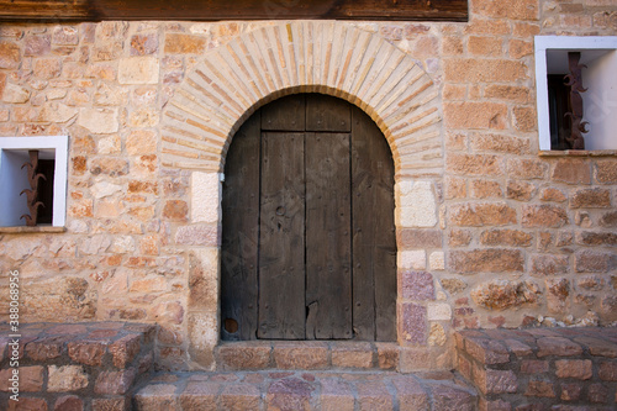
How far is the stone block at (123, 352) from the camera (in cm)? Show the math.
Edges: (123, 336), (123, 368)
Real size ≈ 19.2 cm
Apparent size = 368 - 336 = 32 px
Focal length ≈ 370 px
Distance = focal length · real size / apparent size = 370 · 19.2 / 32 = 222.0 cm
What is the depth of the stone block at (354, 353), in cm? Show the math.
Edges: (331, 354), (373, 355)
Real size ≈ 30.4 cm
Apparent size = √((373 - 331)² + (355 - 354)²) = 42 px
Distance = focal length · real size / apparent size = 370 · 30.4 / 42 = 267.8 cm
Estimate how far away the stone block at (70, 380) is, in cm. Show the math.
Edges: (47, 378), (88, 378)
Real size ≈ 24.6 cm
Apparent size = 88 - 47 = 41 px
Distance = focal length · real size / apparent size = 370 · 24.6 / 41 = 222.0 cm
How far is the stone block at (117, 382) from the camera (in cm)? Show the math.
Edges: (94, 385), (134, 379)
Real size ≈ 24.8 cm
Apparent size = √((134 - 94)² + (385 - 379)²) = 40 px
Distance = focal length · real size / apparent size = 370 · 24.8 / 40 = 229.4 cm
